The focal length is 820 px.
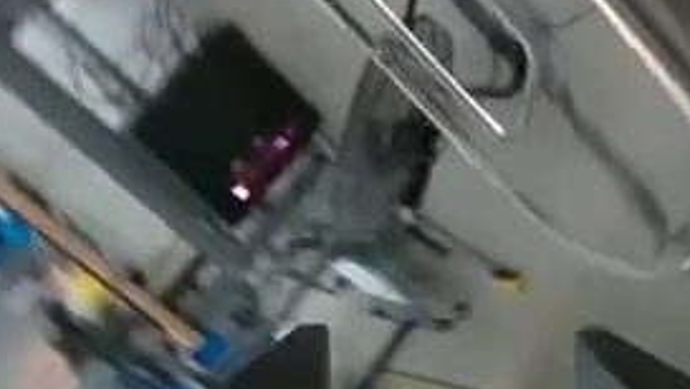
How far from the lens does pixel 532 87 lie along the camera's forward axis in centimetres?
26.0

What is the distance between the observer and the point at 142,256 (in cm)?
262.9

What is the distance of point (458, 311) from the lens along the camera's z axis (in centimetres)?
339.4

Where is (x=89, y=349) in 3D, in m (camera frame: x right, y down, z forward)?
(-0.822, 0.505, 2.687)

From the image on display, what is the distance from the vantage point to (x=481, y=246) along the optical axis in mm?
2737

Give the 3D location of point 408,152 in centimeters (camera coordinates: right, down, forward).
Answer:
(13.1, -8.4, 166.8)

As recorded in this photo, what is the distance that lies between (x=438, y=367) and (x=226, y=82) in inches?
84.32

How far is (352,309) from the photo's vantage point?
148.60 inches

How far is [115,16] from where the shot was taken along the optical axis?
254.2 centimetres

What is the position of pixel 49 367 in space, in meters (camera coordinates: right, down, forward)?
(-1.076, 0.635, 3.038)

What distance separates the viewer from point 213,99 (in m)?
2.412

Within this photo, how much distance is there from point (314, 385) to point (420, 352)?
13.047 ft

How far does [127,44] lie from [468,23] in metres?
2.425

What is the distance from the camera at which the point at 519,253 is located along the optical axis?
2.615 m

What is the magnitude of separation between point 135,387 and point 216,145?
2.938 feet

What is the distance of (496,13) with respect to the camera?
256 mm
